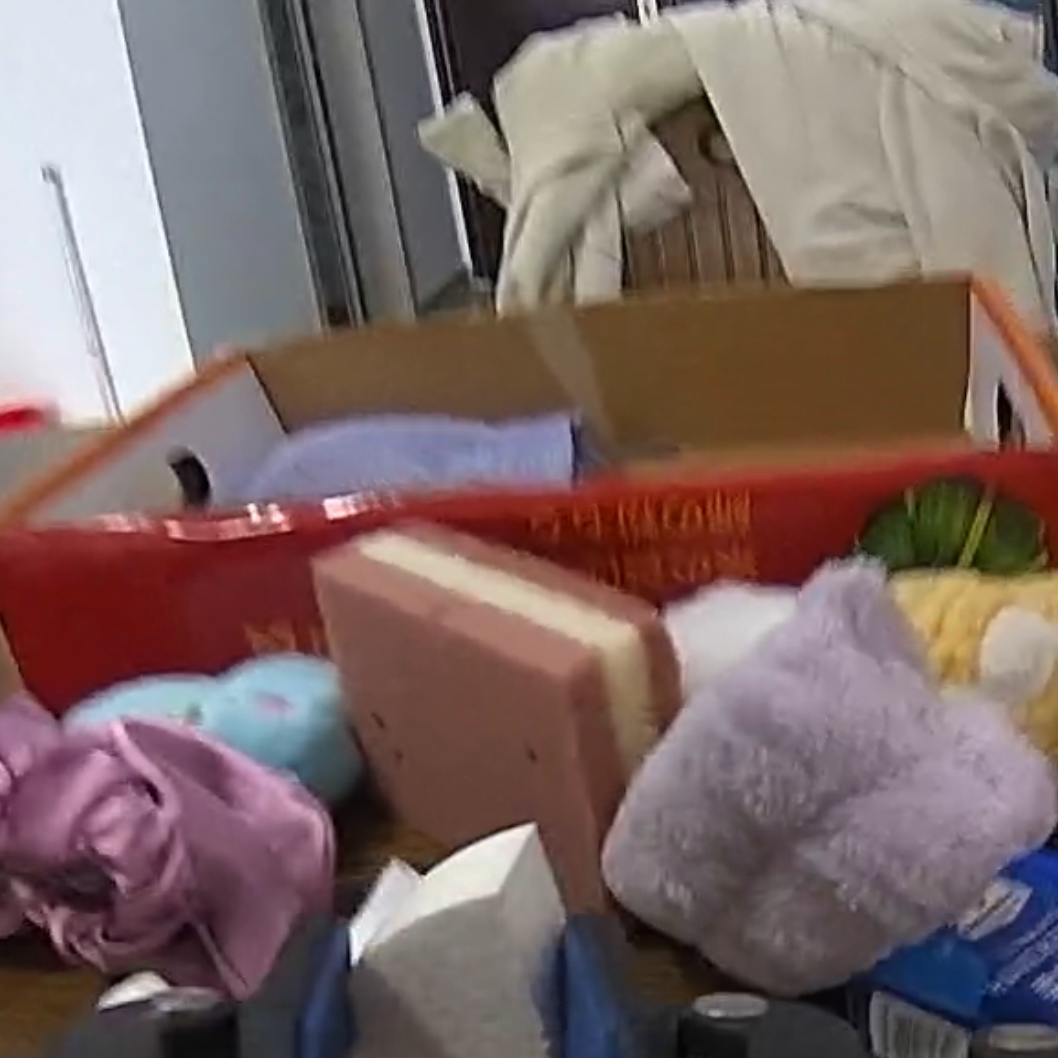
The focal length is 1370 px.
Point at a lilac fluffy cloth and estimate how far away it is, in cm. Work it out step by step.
Pixel: (831, 809)
Edges: (704, 690), (939, 931)
Size in pixels = √((939 - 704)² + (931 - 690)²) = 337 px
True size ≈ 5.0 cm
Depth = focal length × true size / size in pixels = 1370 × 5.0 / 337 = 20.3 cm
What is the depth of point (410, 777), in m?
0.328
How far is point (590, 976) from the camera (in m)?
0.116
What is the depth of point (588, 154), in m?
1.157
